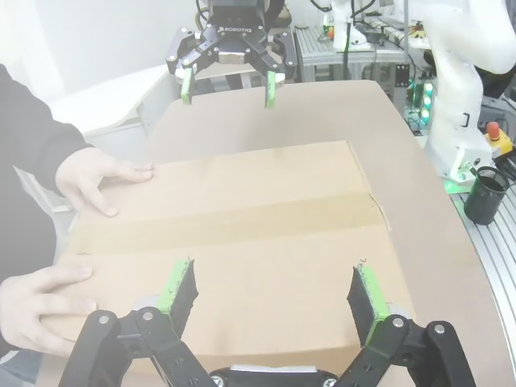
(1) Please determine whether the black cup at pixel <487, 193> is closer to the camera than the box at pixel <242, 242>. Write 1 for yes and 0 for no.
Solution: 0
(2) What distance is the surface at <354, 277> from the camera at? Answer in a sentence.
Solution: The surface at <354, 277> has a depth from the camera of 5.1in.
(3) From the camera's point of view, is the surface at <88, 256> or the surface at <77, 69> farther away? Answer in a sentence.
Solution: Between the surface at <77, 69> and the surface at <88, 256>, the greater distance from the camera belongs to the surface at <77, 69>.
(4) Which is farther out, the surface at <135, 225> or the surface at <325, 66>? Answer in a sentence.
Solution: Between the surface at <325, 66> and the surface at <135, 225>, the one that lies farther from the camera is the surface at <325, 66>.
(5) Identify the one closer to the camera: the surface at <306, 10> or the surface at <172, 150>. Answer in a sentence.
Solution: Of the two, the surface at <306, 10> and the surface at <172, 150>, the one nearest the camera is the surface at <172, 150>.
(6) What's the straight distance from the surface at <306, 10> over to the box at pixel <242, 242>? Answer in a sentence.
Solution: The Euclidean distance from the surface at <306, 10> to the box at pixel <242, 242> measures 95.2in.
